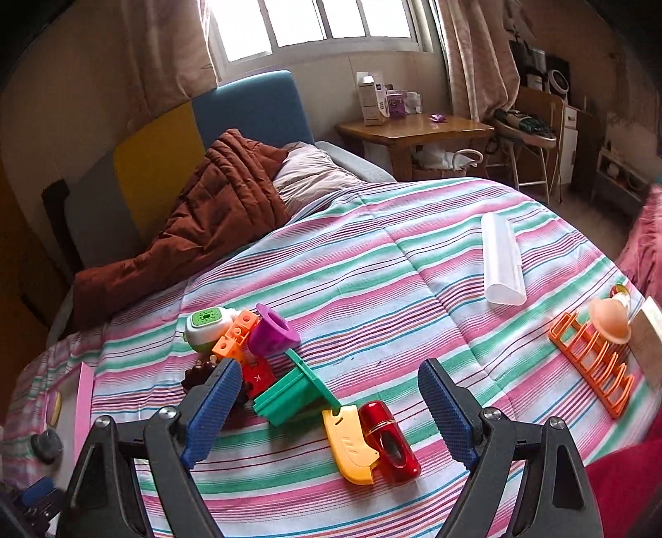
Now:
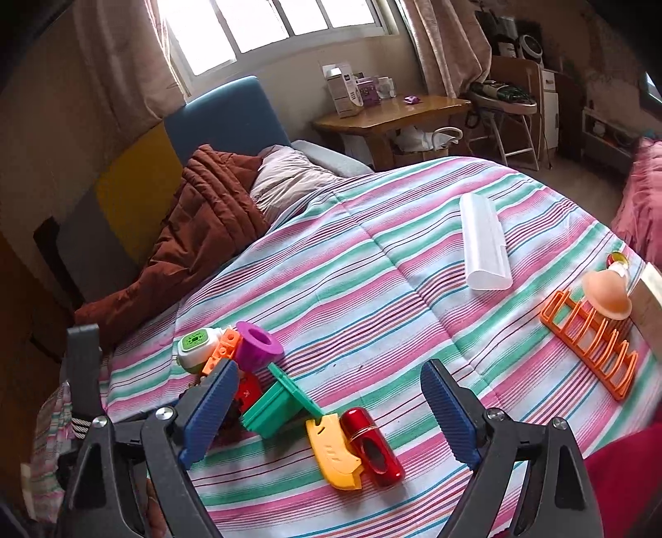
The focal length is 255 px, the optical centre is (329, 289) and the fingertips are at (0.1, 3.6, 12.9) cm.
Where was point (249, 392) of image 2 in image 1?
[260, 378]
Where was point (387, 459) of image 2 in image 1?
[405, 454]
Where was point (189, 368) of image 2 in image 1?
[197, 345]
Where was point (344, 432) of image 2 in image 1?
[362, 424]
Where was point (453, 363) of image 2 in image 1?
[468, 367]
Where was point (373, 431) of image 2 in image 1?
[392, 425]
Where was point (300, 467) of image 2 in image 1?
[311, 458]
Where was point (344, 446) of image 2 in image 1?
[362, 439]
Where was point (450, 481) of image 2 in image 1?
[463, 479]
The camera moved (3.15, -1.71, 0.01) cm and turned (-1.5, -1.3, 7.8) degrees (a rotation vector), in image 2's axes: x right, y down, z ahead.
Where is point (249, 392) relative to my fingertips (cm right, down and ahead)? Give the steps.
Match in image 1: (260, 378)
Lens distortion: too large to triangulate
Estimated depth ~ 23.0 cm
Right of the camera ~ -8.0 cm
Down from the camera ~ 10.3 cm
Offset = (right, down, depth) - fingertips = (-8.0, 10.3, 23.0) - (0.1, 3.6, 12.9) = (-8.1, 6.7, 10.1) cm
If I closed now, would that point be between the fingertips? no
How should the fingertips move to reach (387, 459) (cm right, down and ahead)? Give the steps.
Match in image 1: (405, 454)
Lens distortion: too large to triangulate
Estimated depth ~ 14.7 cm
Right of the camera ~ 4.1 cm
Down from the camera ~ 12.0 cm
Offset = (right, down, depth) - fingertips = (4.1, 12.0, 14.7) - (0.1, 3.6, 12.9) = (4.0, 8.4, 1.8) cm
If I closed now, would that point be between the fingertips? no
